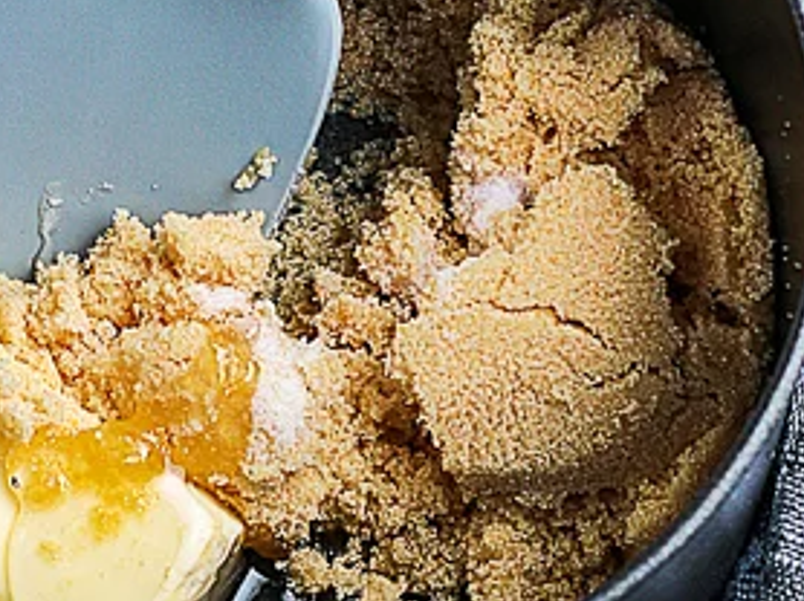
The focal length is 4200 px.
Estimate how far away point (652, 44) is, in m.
0.685
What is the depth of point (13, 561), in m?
0.630
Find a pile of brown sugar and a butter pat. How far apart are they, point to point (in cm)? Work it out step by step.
Pile of brown sugar: pixel (432, 290), depth ≈ 66.3 cm
Butter pat: pixel (27, 541), depth ≈ 63.2 cm
Difference across the image ≈ 7.2 cm
Depth difference = 66.3 - 63.2 = 3.1 cm
Straight-line distance = √(difference across the image² + depth difference²) = √(7.2² + 3.1²) = 7.8 cm
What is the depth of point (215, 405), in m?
0.651
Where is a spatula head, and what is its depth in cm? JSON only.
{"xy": [117, 79], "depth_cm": 67.2}
